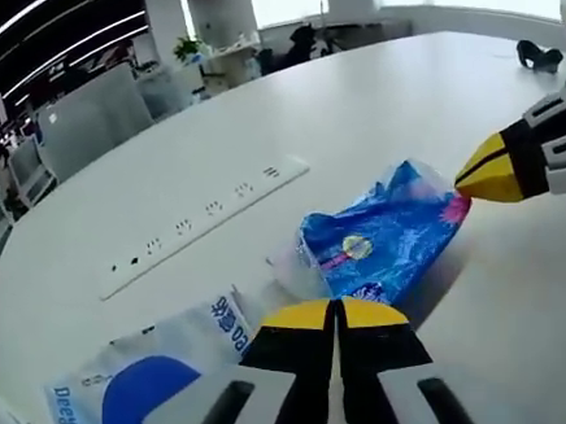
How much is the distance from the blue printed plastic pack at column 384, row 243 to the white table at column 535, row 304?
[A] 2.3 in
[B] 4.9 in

B

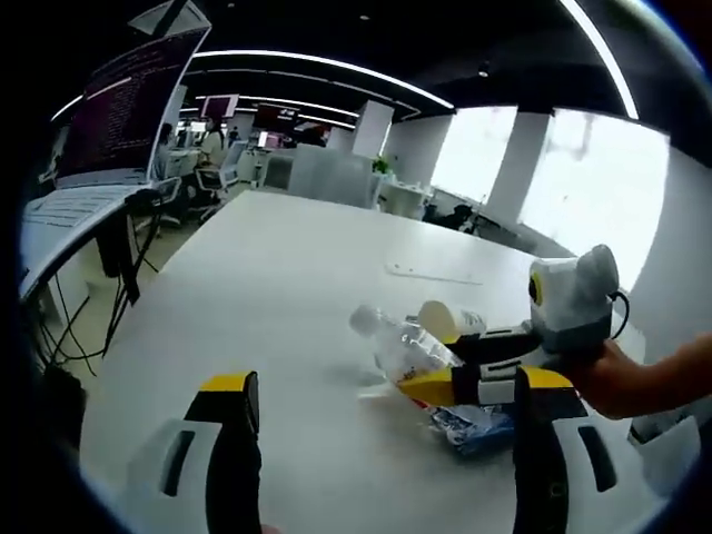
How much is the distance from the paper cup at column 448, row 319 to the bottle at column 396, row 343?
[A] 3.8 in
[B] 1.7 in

A

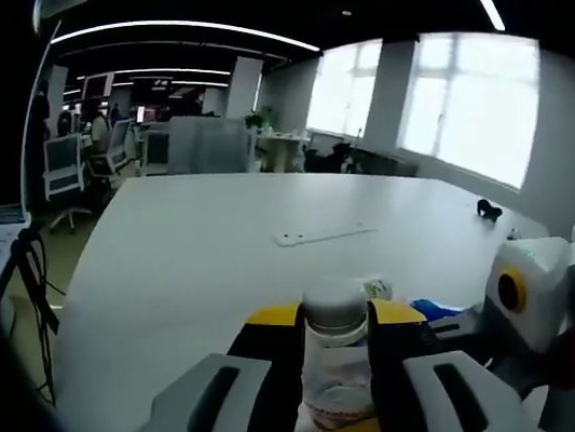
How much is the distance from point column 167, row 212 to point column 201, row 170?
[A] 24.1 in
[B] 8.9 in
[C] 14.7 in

A

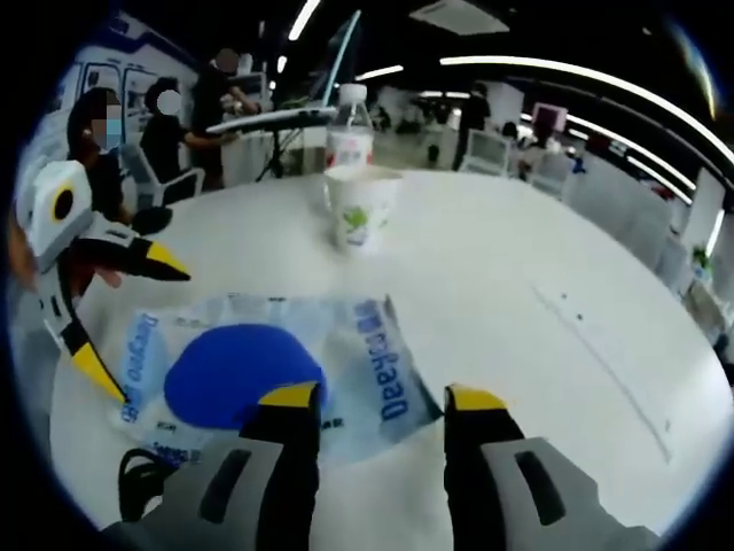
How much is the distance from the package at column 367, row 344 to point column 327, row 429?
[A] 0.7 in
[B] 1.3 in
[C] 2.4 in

C

